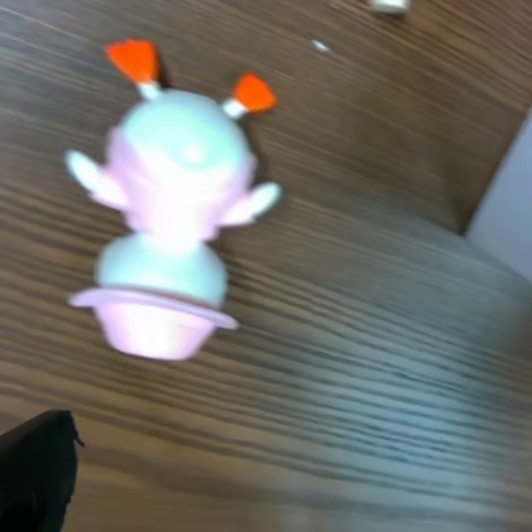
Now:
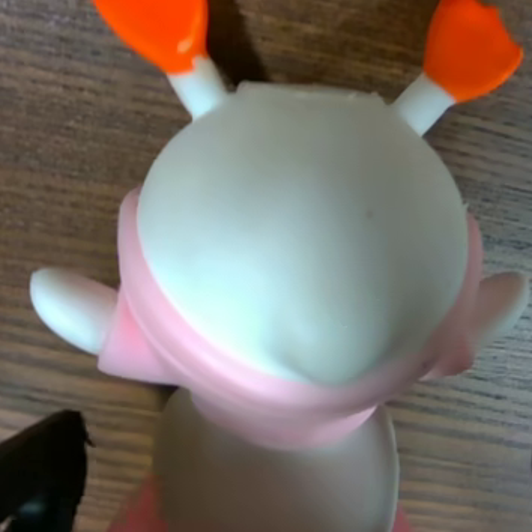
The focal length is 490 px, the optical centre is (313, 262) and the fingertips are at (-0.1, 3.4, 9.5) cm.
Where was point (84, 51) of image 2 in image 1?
[97, 74]
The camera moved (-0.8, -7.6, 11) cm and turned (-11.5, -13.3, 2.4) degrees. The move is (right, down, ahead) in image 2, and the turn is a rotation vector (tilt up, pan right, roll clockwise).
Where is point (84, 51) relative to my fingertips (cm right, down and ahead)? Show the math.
Match in image 1: (97, 74)
Lens distortion: small
Corrected for the turn = (97, 74) rotated by (11.5, 13.3, -2.4) degrees = (199, -22)
Parallax in x = 199 − 84 = 115 px
Pixels from centre = 199 − 313 = -114 px
Depth = (focal length × move right − pixels from centre × move ahead) / parallax = (490 × (-0.8) − (-114) × 11) / 115 = (-392 − (-1254)) / 115 = 862 / 115 = 7.5 cm
Right of the camera = (x − centre x) × depth / focal length = (84 − 313) × 7.5 / 490 = -3.5 cm
Down from the camera = (y − centre y) × depth / focal length = (51 − 262) × 7.5 / 490 = -3.2 cm
Offset = (right, down, depth) − fingertips = (-3.5, -3.2, 7.5) − (-0.1, 3.4, 9.5) = (-3.4, -6.6, -2.0) cm
Between the fingers? no
